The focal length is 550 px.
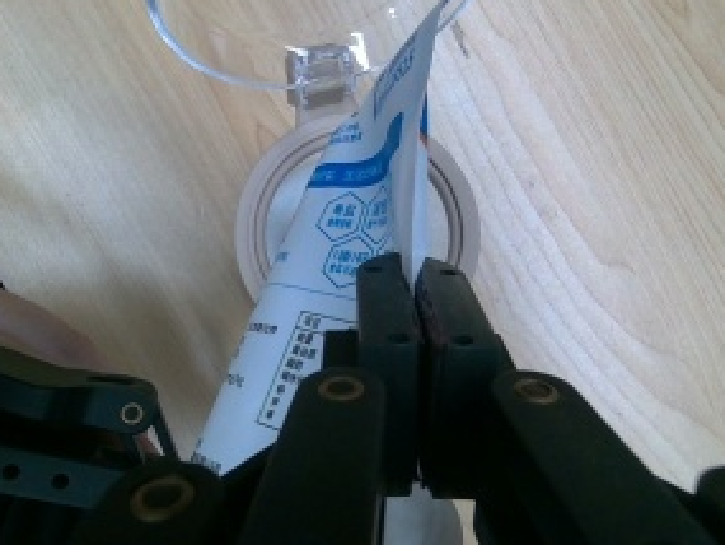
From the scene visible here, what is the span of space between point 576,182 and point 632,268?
5.3 centimetres

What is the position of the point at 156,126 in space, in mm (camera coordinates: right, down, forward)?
(-97, -69, 262)

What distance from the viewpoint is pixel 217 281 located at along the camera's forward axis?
0.263m

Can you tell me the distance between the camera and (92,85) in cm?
26.0

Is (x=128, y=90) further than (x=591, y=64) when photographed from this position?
No

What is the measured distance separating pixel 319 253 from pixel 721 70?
0.270m

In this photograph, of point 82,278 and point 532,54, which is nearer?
point 82,278

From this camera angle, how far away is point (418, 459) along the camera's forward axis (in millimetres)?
85

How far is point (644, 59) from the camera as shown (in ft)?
0.940

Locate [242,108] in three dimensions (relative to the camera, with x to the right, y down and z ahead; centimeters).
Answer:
(-5.7, -7.9, 26.6)

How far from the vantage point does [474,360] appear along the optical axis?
0.262ft

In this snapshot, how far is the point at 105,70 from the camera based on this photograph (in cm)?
26.0

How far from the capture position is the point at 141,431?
12.5cm

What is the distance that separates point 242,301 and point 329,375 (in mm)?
195

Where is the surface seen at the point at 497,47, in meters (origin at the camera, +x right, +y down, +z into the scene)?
(0.068, -0.113, 0.279)

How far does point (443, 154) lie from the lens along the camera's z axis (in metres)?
0.181

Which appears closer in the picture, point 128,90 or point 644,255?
point 128,90

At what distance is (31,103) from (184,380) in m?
0.148

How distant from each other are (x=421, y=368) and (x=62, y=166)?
237 millimetres

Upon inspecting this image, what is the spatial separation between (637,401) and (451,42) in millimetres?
205

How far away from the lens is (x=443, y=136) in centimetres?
27.5
